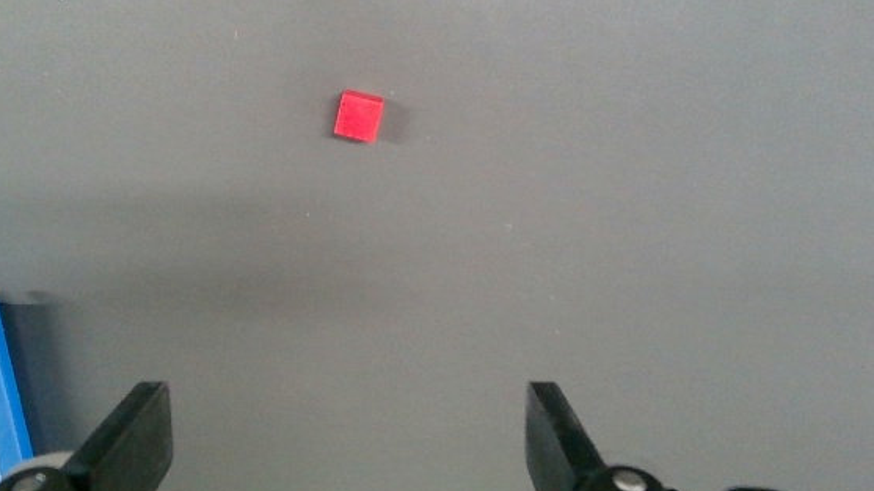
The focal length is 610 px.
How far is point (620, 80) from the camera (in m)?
0.544
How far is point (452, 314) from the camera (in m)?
0.602
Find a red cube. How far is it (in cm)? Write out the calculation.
Pixel: (360, 115)
Edges: (354, 138), (364, 92)
Size in the image = sqrt((364 - 354)^2 + (138 - 92)^2) = 47 px
True size ≈ 4.0 cm
Distance from the camera = focal length * true size / size in the image = 610 * 4.0 / 47 = 51.9 cm
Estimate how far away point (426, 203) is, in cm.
57.5
